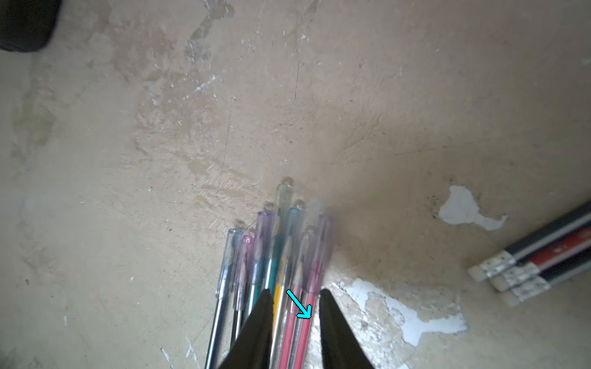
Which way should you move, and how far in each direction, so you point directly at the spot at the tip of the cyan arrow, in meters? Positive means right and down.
(+0.008, +0.043)
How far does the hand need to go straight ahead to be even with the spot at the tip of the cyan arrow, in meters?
0.021
